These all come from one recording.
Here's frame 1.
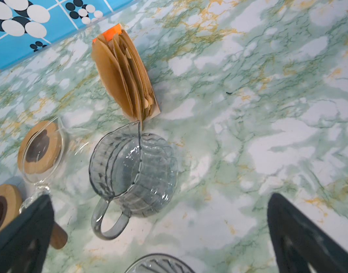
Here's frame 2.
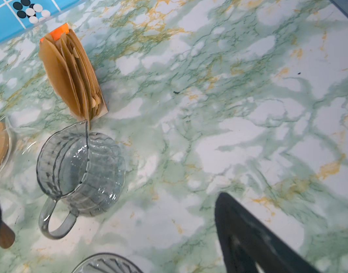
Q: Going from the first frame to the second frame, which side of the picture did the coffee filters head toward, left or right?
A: Left
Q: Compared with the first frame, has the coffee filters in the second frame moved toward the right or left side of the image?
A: Left
